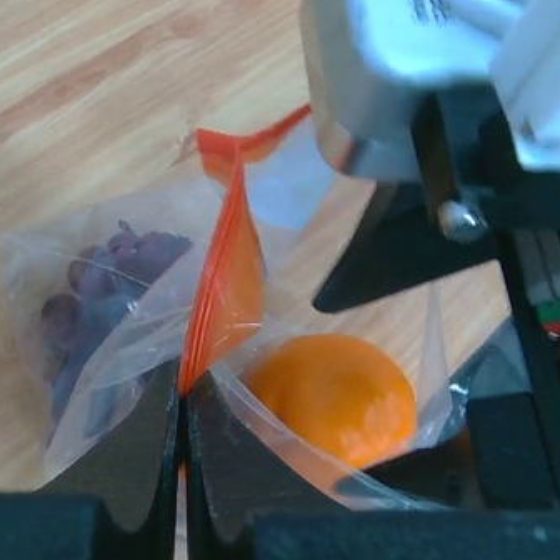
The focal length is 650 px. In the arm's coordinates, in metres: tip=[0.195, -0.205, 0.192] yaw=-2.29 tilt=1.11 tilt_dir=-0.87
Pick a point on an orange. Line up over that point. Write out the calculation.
Orange: pixel (334, 389)
Where the gripper would land: (75, 405)
Gap right in the image ≈ 0.101 m
Gap up in the image ≈ 0.006 m
Image right, in the arm's axes = (cos(yaw), sin(yaw)) = (cos(-2.29), sin(-2.29)) = (-0.659, -0.752)
Image up, in the arm's axes = (-sin(yaw), cos(yaw)) = (0.752, -0.659)
Move = gap right × image right + gap up × image up = 0.101 × (-0.659, -0.752) + 0.006 × (0.752, -0.659) = (-0.062, -0.080) m
Target = tip + move = (0.195, -0.205) + (-0.062, -0.080) = (0.133, -0.285) m
Length of the move = √((-0.062)² + (-0.080)²) = 0.101 m
Lined up already (within 0.02 m)? 0.101 ≥ 0.02, so no
